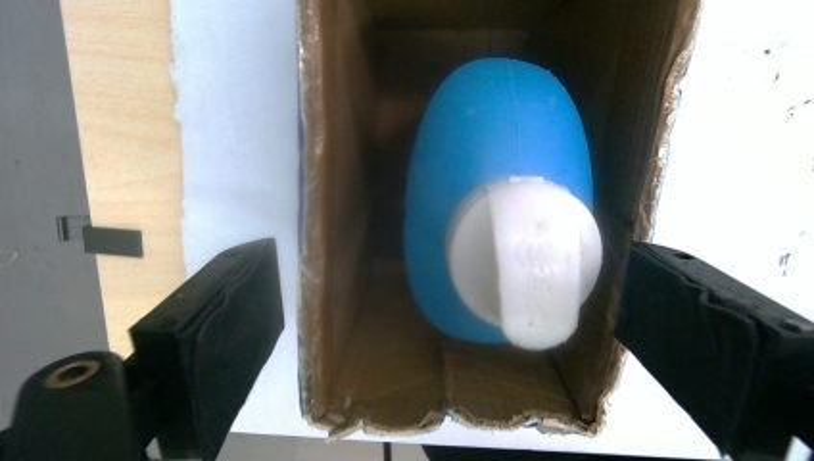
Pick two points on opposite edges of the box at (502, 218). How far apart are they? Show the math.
True span ~ 9.7 cm
Opposite edges: (302, 218), (649, 218)
Span in pixels = 649 - 302 = 347 px
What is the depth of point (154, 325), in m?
0.063
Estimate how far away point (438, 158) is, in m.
0.114
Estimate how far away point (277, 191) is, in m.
0.291
